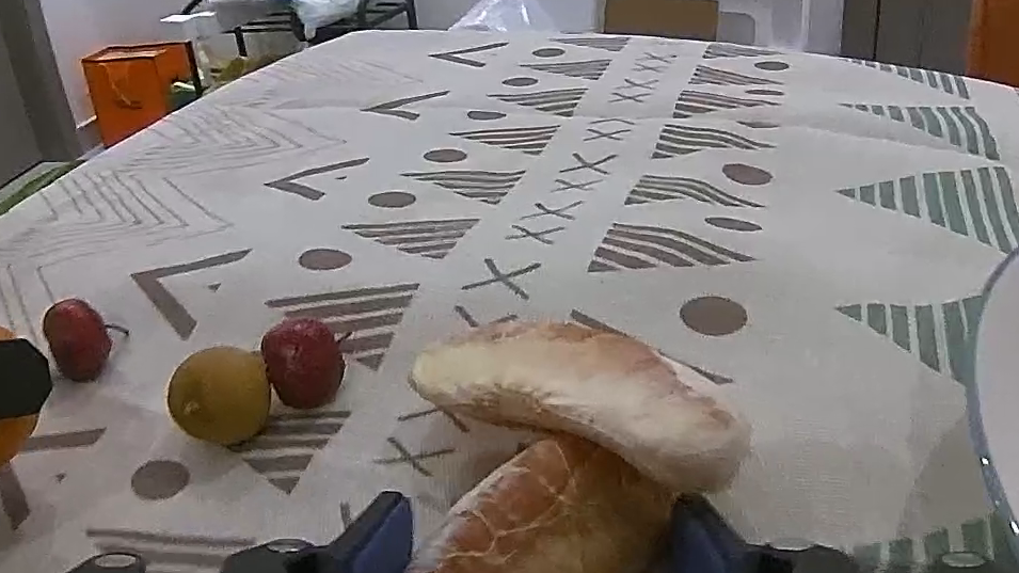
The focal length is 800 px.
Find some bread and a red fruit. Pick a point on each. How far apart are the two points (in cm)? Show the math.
Bread: at (536, 551), depth: about 14.3 cm
Red fruit: at (305, 363), depth: about 20.6 cm
Gap in the image plane: about 6.9 cm
Depth gap = 20.6 - 14.3 = 6.3 cm
Total distance = sqrt(gap in the image plane^2 + depth gap^2) = sqrt(6.9^2 + 6.3^2) = 9.3 cm
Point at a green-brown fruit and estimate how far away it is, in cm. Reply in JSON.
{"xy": [216, 392], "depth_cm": 19.2}
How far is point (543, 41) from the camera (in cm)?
46.0
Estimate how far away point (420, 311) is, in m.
0.232
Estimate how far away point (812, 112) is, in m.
0.341
